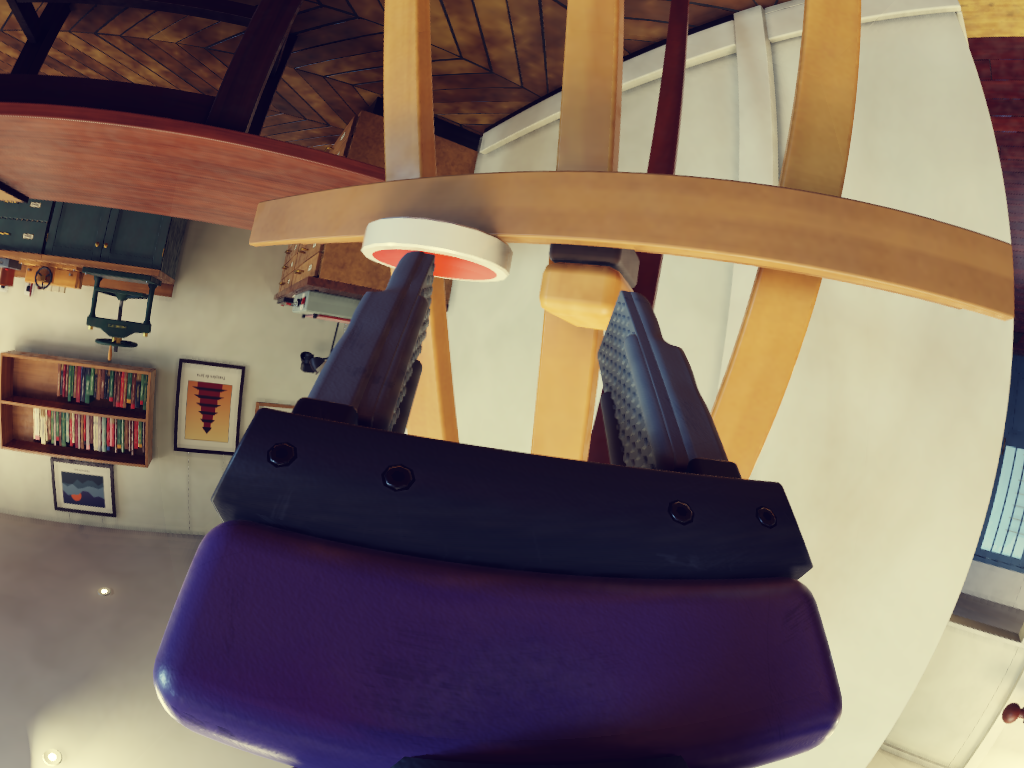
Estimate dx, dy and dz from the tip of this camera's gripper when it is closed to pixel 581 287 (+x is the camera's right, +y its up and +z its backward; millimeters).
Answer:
(32, 22, -71)

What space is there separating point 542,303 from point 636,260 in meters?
0.071

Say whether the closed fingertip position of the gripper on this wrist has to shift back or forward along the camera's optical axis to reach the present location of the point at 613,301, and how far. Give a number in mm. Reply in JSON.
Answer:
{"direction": "forward", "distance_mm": 67}

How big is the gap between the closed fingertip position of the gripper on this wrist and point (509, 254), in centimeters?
11.2

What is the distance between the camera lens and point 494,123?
1804 millimetres

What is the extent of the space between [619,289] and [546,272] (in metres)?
0.039

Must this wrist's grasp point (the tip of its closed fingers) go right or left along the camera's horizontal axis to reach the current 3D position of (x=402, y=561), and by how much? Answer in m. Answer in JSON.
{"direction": "left", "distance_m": 0.017}

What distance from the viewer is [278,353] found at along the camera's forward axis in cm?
303.9

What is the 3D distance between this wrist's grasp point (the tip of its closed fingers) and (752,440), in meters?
0.190

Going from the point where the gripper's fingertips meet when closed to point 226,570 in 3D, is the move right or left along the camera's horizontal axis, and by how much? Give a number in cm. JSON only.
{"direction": "left", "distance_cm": 3.8}

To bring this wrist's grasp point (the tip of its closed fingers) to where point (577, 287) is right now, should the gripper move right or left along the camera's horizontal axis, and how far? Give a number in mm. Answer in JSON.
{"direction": "right", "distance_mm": 30}

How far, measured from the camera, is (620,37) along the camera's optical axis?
25.0 cm

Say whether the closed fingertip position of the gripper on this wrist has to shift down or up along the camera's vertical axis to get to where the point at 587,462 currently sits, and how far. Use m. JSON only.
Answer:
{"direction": "down", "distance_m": 0.039}

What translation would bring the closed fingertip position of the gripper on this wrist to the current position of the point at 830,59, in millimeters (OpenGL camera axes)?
(197, 178, -32)

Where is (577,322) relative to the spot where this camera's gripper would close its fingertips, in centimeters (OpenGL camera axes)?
(3.5, 1.0, -10.9)

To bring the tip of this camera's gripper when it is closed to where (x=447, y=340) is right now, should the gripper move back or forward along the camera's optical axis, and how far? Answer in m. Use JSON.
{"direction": "forward", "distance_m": 0.209}

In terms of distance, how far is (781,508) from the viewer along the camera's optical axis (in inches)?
2.74

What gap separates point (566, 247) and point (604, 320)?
0.142 ft

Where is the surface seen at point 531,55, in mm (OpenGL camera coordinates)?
(66, 1120, -1266)

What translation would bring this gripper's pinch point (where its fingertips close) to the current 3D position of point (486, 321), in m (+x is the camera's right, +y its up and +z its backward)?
(-0.101, 0.212, -1.569)
